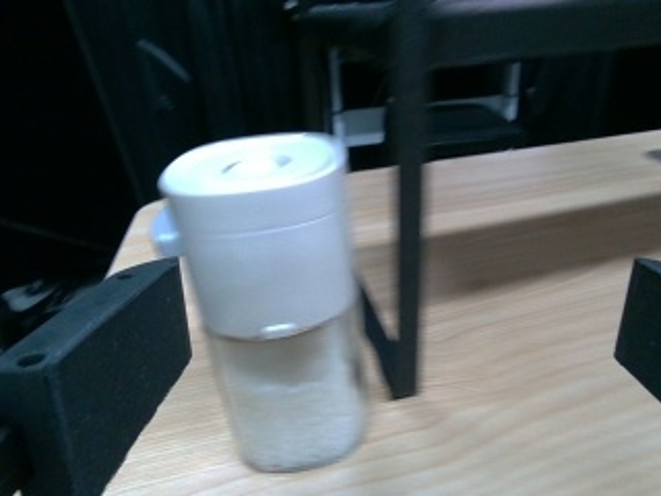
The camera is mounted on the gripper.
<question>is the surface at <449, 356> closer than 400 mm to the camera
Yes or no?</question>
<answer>yes</answer>
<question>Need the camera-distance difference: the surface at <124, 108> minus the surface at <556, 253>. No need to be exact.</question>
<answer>751 mm</answer>
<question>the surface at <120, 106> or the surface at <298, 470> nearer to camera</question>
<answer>the surface at <298, 470></answer>
